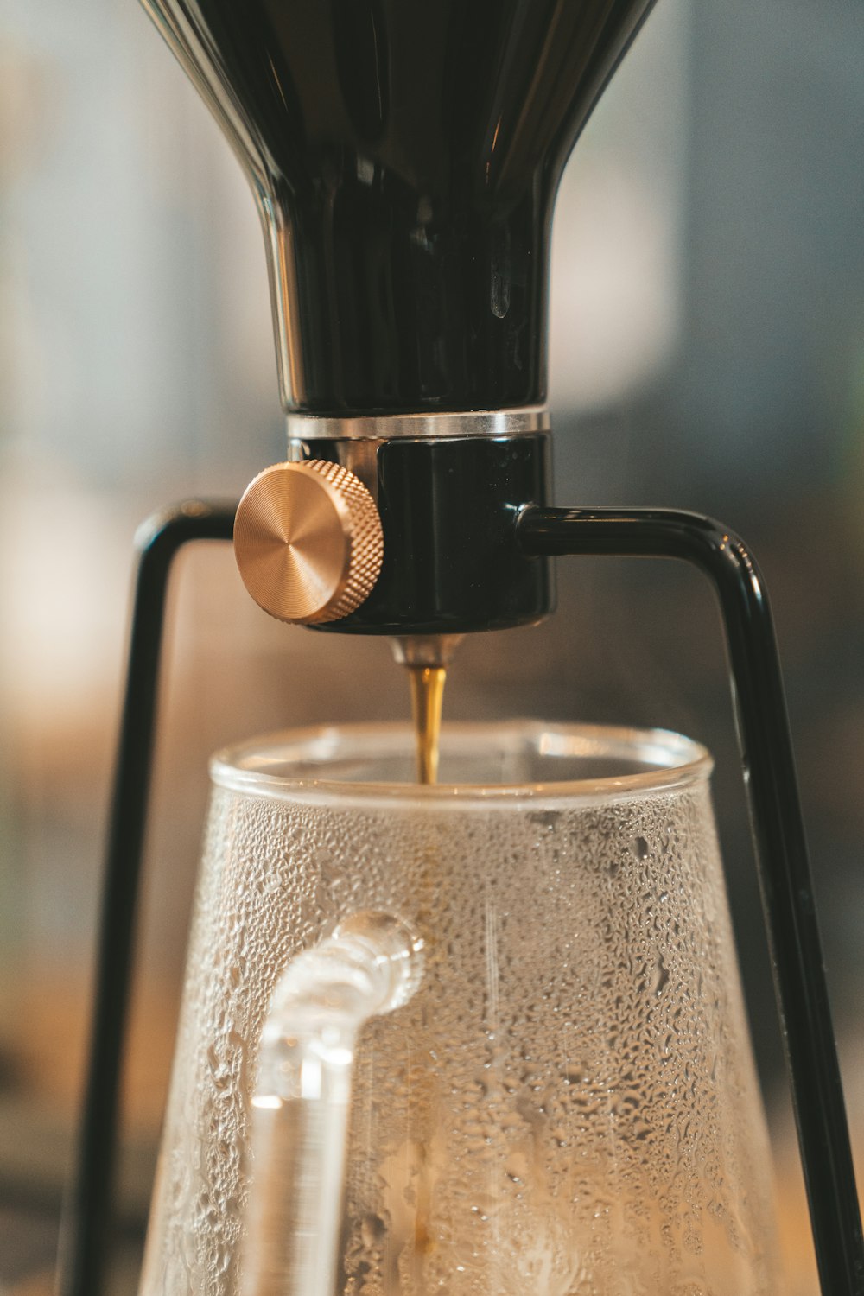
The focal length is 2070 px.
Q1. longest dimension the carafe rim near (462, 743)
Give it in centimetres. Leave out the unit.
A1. 8.9

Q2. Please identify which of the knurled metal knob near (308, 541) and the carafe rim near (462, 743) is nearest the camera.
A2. knurled metal knob

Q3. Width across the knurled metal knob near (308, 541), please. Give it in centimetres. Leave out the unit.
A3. 2.5

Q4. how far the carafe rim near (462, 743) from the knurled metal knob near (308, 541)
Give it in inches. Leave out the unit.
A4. 3.1

